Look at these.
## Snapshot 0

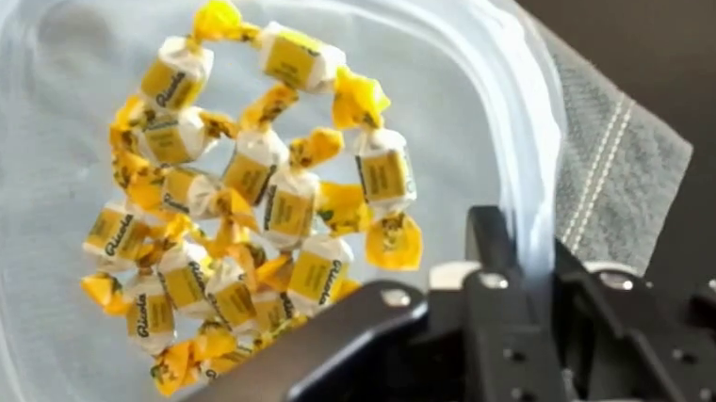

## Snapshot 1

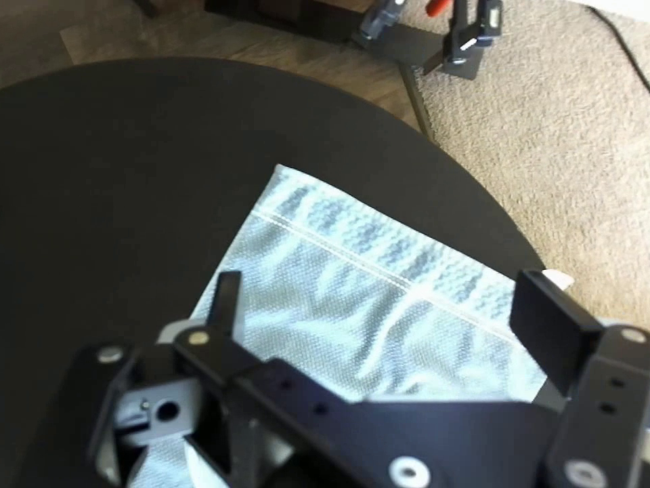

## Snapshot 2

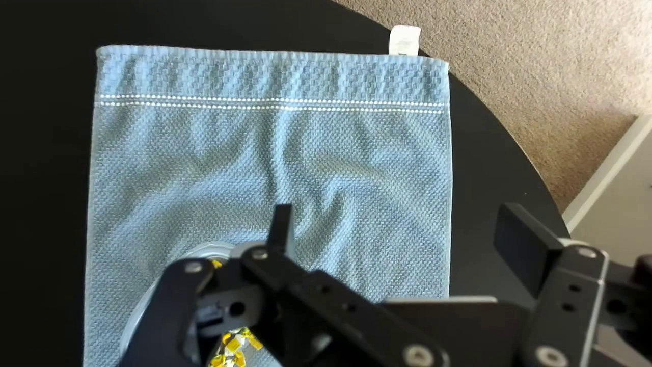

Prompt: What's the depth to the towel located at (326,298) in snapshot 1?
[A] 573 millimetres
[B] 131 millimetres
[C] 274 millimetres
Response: [A]

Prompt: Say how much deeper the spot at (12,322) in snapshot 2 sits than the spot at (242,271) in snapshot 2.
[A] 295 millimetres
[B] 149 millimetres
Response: [A]

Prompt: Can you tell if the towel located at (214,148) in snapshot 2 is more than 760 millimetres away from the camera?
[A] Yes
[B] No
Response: [B]

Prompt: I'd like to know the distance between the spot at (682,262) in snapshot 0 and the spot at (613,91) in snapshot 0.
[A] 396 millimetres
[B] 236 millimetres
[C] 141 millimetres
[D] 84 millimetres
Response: [C]

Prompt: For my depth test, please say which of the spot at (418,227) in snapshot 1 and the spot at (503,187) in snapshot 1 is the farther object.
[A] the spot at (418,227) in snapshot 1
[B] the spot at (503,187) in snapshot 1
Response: [B]

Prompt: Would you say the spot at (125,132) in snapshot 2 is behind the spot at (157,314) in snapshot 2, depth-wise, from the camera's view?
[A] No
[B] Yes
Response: [B]

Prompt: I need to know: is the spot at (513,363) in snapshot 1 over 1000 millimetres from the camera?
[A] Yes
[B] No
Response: [B]

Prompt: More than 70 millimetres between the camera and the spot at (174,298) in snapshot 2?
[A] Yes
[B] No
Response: [A]

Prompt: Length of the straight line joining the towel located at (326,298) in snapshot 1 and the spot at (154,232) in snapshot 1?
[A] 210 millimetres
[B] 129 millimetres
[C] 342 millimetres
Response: [A]

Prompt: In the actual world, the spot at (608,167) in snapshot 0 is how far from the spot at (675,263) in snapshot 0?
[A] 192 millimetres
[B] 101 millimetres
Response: [B]

